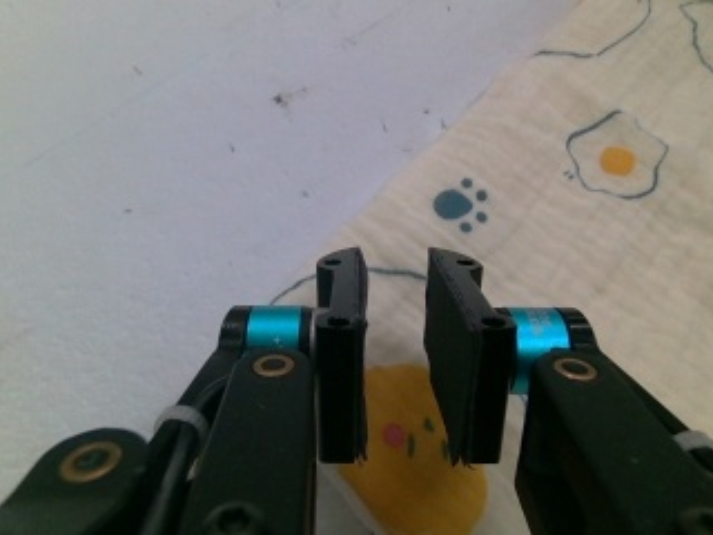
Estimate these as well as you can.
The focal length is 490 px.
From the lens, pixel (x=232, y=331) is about 8 cm away.
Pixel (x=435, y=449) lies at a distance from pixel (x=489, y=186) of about 9 cm.
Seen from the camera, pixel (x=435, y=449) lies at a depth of 9 cm.
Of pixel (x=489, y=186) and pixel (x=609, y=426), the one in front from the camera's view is pixel (x=609, y=426).
